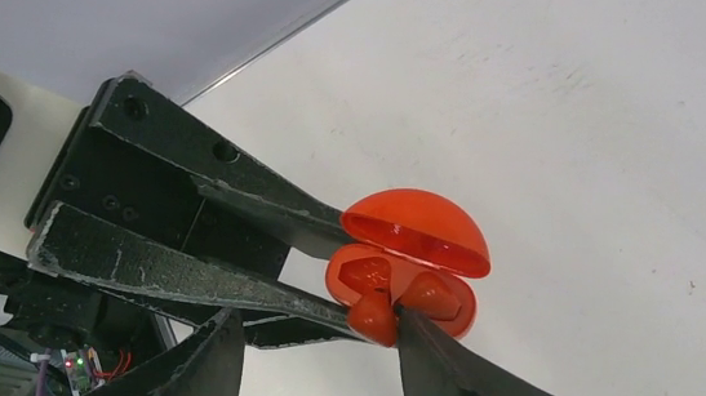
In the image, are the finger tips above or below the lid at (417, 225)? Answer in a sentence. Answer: The finger tips appear below the lid at (417, 225) in the image.
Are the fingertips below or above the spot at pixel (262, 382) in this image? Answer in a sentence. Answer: In the image, the fingertips are above the spot at pixel (262, 382).
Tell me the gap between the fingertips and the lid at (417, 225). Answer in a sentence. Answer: Measured at the fingertips, my distance to the lid at (417, 225) is 1.5 inches.
